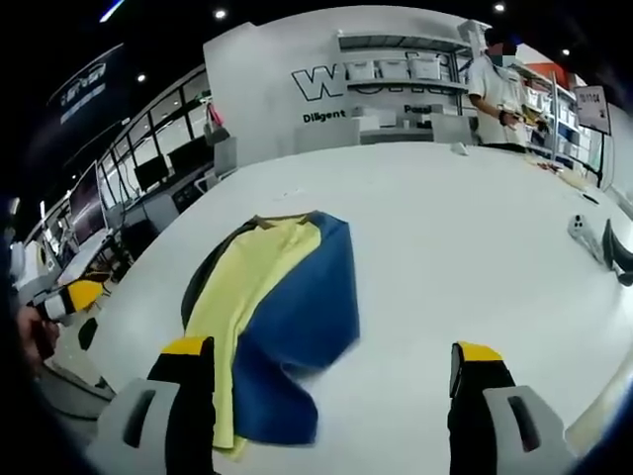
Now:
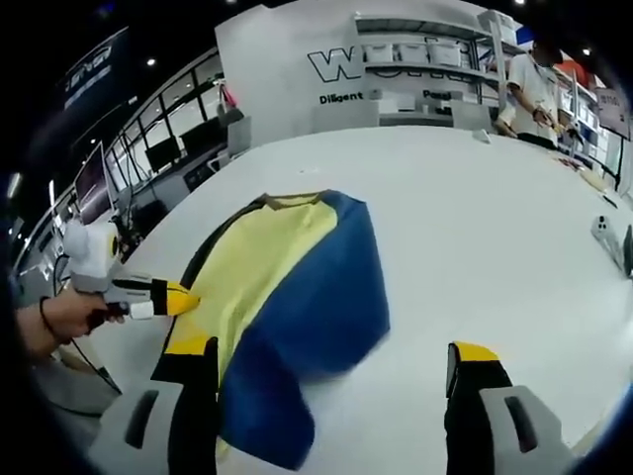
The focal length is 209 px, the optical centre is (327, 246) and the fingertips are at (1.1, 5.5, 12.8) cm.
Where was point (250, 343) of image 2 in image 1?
[245, 347]
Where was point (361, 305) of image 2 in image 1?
[338, 315]
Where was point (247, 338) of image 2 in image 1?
[242, 343]
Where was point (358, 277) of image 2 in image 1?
[336, 290]
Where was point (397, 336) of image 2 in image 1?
[373, 342]
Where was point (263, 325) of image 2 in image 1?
[255, 330]
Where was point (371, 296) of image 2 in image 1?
[347, 308]
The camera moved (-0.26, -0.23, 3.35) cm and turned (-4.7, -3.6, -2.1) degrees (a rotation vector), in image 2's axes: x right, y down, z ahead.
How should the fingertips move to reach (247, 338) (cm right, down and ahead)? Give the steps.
Match in image 1: (242, 343)
Lens distortion: too large to triangulate
Depth ≈ 16.9 cm
Right of the camera ≈ -7.4 cm
Down from the camera ≈ 8.5 cm
Offset = (right, down, depth) - fingertips = (-7.4, 8.5, 16.9) - (1.1, 5.5, 12.8) = (-8.5, 3.0, 4.1) cm
If I closed now, would that point be between the fingertips? no
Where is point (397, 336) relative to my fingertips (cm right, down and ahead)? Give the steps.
Match in image 1: (373, 342)
Lens distortion: too large to triangulate
Depth ≈ 16.8 cm
Right of the camera ≈ 6.2 cm
Down from the camera ≈ 8.1 cm
Offset = (right, down, depth) - fingertips = (6.2, 8.1, 16.8) - (1.1, 5.5, 12.8) = (5.1, 2.6, 4.0) cm
If I closed now, would that point be between the fingertips? no
